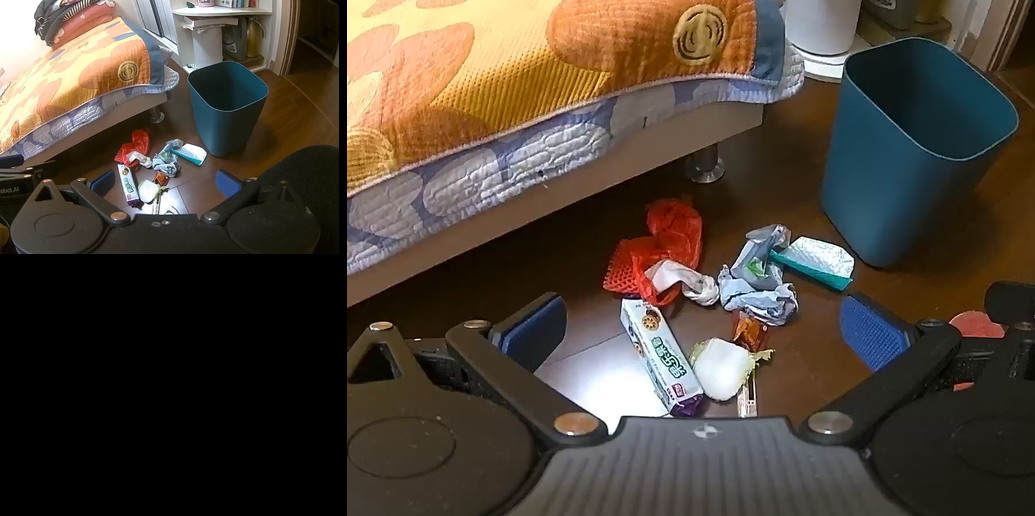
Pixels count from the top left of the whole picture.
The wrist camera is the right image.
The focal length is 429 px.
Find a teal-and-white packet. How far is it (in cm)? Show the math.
Position in the image: (816, 262)
Opposite edges: (787, 245), (851, 275)
Span in pixels = sqrt((851 - 787)**2 + (275 - 245)**2) = 71 px
True span ~ 11.5 cm
Depth = focal length * true span / span in pixels = 429 * 11.5 / 71 = 69.5 cm
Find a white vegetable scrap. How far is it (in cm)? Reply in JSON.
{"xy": [720, 367], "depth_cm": 55.4}
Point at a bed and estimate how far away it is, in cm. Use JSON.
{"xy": [477, 39], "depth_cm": 39.5}
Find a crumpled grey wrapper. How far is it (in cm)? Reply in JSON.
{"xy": [759, 280], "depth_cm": 62.4}
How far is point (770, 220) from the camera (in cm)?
72.4
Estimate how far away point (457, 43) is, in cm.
39.1
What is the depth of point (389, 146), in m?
0.35
